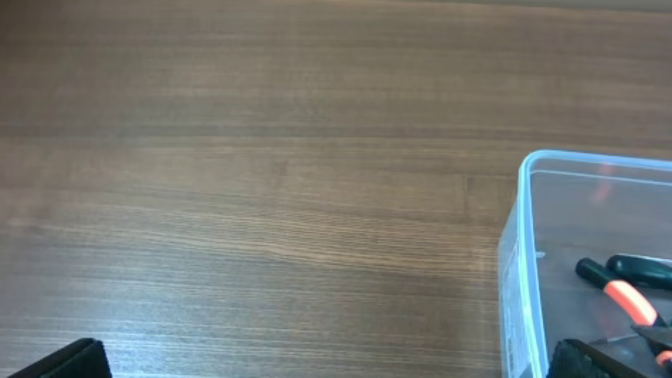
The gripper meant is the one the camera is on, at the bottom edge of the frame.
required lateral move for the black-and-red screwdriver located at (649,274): right
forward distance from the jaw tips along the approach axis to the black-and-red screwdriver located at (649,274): 8.2 in
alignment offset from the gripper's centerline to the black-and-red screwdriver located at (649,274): 9.1 in right and 5.0 in down
